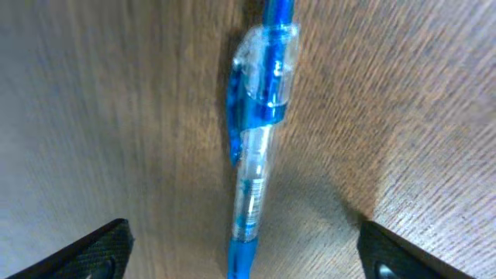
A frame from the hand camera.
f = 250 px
From the wrist camera's point of view, how high or low is the blue pen relative to the gripper's aim?
a: up by 6.3 cm
b: down by 6.3 cm
a

Quick one: lateral offset from the jaws to the blue pen, in cm?
Right by 0.5 cm.

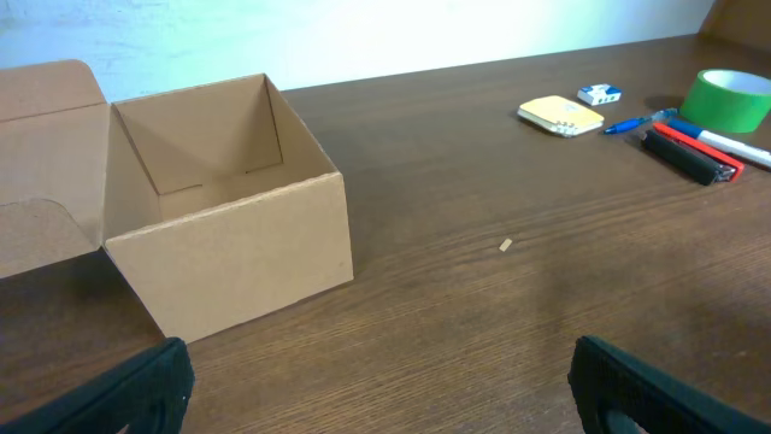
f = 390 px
Quick one: lateral offset from the jaws to the box @ (183,179)?
a: right by 20.3 cm
b: left by 20.3 cm
b

